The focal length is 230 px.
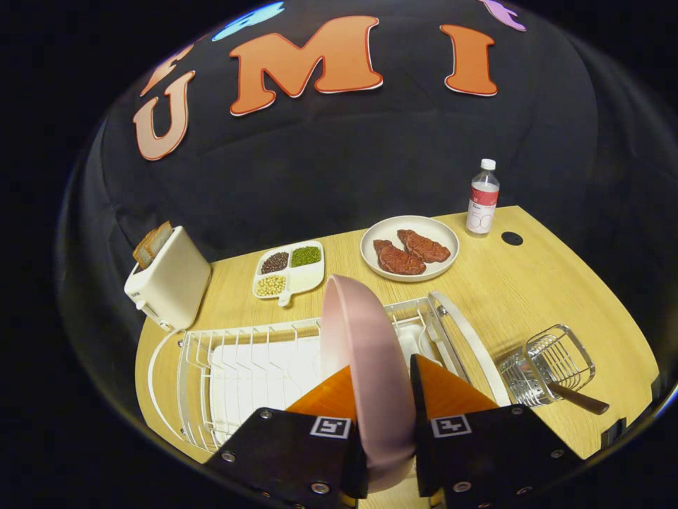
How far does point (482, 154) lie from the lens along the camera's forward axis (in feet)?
1.478

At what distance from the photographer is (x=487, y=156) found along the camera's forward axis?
1.486 ft

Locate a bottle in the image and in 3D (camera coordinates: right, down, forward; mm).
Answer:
(483, 197), at (271, -132, 370)

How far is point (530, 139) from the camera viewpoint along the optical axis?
1.279 ft

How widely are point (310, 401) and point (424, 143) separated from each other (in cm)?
55.8

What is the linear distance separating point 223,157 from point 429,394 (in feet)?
2.008

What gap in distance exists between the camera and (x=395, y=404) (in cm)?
6.9

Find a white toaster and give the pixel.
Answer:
(168, 278)

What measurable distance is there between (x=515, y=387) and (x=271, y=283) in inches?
17.07

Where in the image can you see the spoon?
[577, 399]

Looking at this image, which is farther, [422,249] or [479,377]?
[422,249]

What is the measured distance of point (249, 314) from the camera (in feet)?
1.270

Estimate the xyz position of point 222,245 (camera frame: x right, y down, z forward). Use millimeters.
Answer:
(-362, -34, 650)

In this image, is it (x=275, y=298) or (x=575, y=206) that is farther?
(x=575, y=206)

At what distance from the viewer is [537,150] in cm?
40.5

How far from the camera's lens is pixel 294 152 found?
472 millimetres

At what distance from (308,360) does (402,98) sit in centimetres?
58.2

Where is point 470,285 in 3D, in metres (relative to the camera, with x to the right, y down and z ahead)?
(0.217, 0.059, 0.337)

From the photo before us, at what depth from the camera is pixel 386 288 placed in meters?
0.379

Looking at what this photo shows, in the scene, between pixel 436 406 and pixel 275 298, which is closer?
pixel 436 406
